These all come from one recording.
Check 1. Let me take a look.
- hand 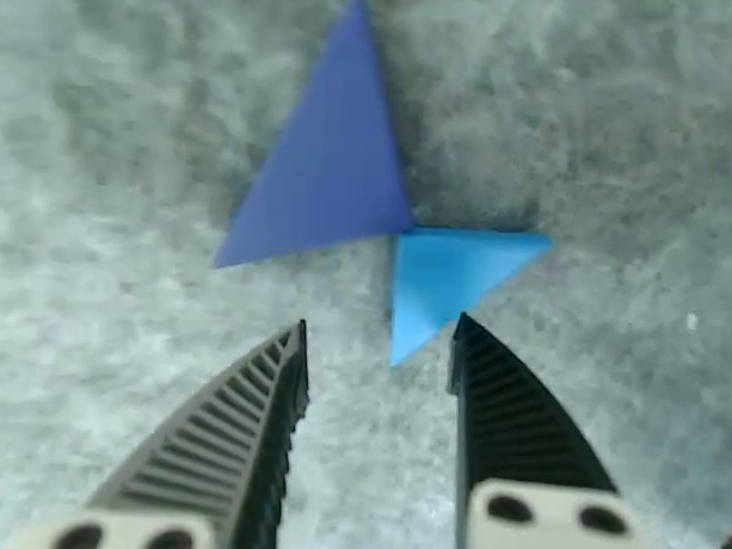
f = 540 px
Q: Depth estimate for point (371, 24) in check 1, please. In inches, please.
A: 4.6 in
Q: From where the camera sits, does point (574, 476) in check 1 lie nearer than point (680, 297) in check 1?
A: yes
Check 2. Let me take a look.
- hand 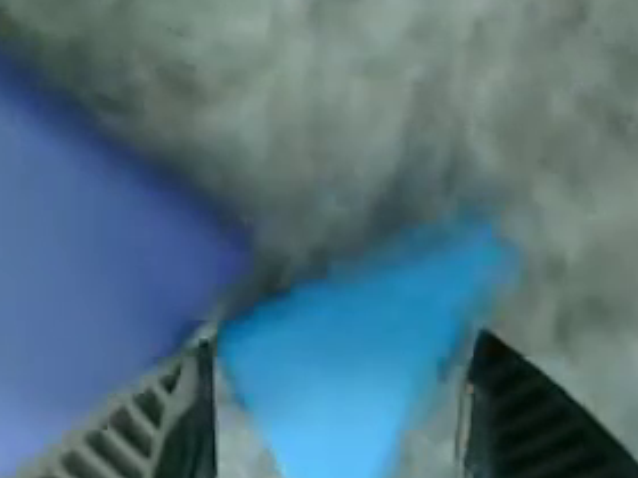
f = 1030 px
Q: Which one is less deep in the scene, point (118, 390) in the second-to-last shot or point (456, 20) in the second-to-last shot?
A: point (456, 20) in the second-to-last shot
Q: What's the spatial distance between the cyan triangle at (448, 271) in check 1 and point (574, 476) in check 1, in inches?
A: 2.3 in
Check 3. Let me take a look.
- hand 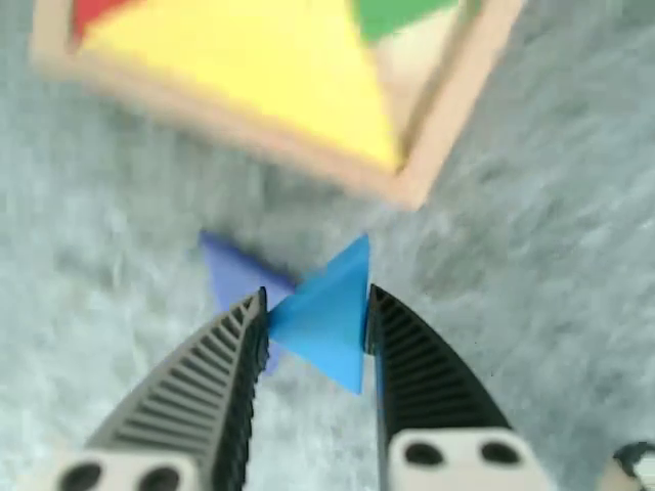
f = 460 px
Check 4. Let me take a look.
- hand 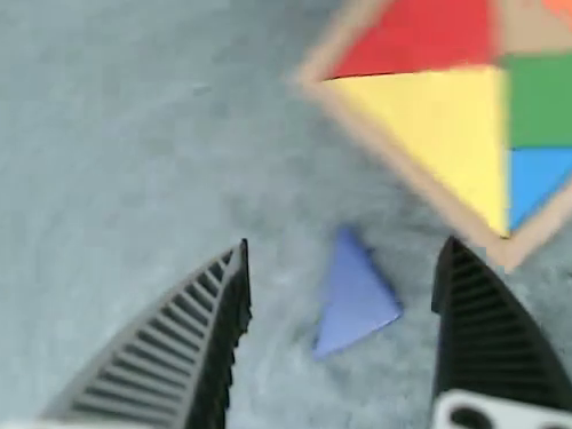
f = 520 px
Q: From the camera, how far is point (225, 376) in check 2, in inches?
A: 5.0 in
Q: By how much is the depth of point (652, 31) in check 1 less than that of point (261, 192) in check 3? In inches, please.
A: 1.6 in
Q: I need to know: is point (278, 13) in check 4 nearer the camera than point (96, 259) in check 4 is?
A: yes
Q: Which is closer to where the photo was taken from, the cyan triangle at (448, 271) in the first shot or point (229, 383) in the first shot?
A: point (229, 383) in the first shot
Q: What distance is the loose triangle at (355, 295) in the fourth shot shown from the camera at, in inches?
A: 9.1 in
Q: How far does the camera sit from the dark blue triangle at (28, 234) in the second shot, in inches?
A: 4.5 in
